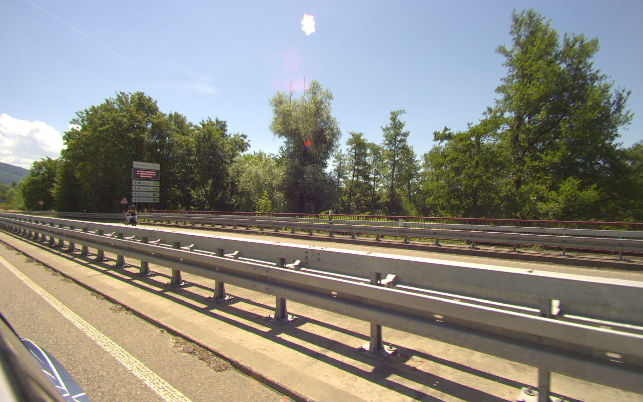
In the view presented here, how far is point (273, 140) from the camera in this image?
42379 mm

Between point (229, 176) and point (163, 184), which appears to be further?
point (163, 184)

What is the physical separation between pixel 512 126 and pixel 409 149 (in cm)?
1127

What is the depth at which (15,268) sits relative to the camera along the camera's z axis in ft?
27.4

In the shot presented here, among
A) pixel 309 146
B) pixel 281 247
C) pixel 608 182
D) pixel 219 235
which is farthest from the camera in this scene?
pixel 309 146

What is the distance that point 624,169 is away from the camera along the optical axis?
22157mm

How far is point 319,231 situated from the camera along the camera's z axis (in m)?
16.5

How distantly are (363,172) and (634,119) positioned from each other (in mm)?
23112

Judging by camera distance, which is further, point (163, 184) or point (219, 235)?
point (163, 184)

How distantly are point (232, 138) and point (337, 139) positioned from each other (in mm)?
13499

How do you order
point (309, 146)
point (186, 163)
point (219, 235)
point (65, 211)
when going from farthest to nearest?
point (65, 211), point (186, 163), point (309, 146), point (219, 235)

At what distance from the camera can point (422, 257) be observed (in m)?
11.2

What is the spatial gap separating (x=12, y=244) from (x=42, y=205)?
64.5m

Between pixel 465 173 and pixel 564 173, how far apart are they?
23.4 feet

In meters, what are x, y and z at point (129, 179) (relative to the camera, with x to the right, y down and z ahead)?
(-23.70, -2.54, 42.33)

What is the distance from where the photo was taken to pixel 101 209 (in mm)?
42349

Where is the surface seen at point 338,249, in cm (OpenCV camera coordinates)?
(87, 194, 1350)

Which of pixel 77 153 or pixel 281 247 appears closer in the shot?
pixel 281 247

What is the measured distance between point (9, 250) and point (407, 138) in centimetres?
3446

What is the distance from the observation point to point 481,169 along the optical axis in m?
23.9

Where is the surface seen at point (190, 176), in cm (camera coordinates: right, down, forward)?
(-1555, -288, 4134)

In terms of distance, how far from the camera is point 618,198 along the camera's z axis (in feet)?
80.8

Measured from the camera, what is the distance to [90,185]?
4512cm
